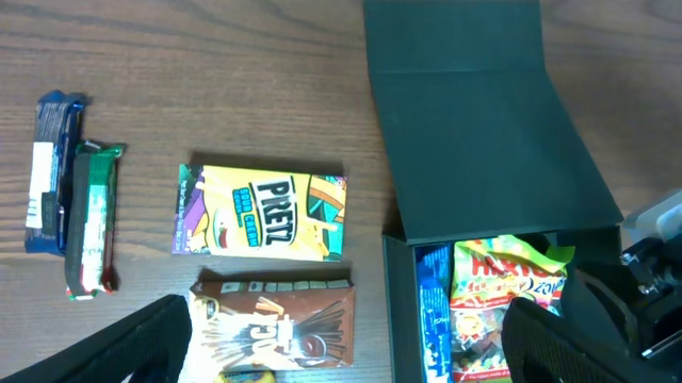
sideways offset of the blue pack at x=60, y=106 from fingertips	25 cm to the left
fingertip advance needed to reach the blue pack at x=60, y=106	23 cm
